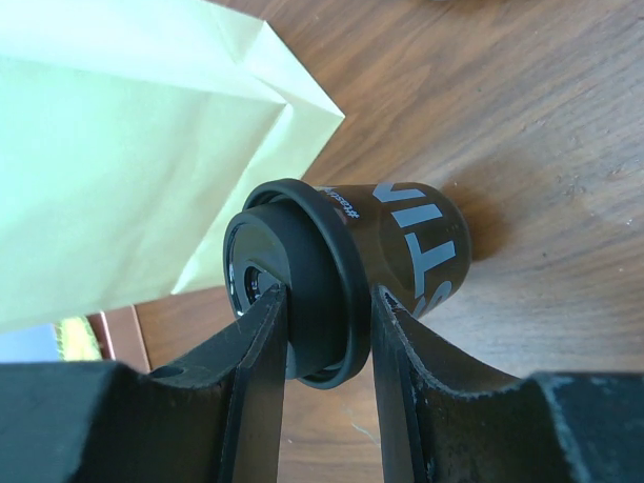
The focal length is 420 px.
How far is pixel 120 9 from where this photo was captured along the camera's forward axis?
21.7cm

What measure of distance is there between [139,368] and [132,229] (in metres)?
0.341

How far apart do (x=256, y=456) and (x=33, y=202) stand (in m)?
0.178

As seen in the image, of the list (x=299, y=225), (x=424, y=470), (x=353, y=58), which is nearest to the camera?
(x=424, y=470)

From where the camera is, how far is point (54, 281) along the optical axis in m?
0.253

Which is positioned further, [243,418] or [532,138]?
[532,138]

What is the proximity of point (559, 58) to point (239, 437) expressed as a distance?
0.722 feet

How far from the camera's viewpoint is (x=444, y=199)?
0.201 m

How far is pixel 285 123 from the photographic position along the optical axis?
0.258 metres

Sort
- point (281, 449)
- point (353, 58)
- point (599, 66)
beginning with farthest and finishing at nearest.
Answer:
point (281, 449) > point (353, 58) > point (599, 66)

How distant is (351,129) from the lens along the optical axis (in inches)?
11.22

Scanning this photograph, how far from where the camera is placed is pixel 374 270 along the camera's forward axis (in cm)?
14.8

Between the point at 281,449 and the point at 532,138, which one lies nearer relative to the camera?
the point at 532,138

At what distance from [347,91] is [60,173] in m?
0.180

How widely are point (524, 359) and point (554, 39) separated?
0.168 meters

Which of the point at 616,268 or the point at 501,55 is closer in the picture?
the point at 616,268

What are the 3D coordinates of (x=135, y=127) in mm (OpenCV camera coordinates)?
(-88, -54, 198)

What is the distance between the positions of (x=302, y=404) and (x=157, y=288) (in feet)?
0.510

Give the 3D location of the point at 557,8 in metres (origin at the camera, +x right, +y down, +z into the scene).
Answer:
(0.114, -0.113, 0.196)

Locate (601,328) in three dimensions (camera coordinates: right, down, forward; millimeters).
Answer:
(139, 44, 200)

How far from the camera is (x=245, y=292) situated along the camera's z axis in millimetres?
175

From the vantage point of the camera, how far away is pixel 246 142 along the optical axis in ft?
0.828

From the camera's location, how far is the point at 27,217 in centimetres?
20.3
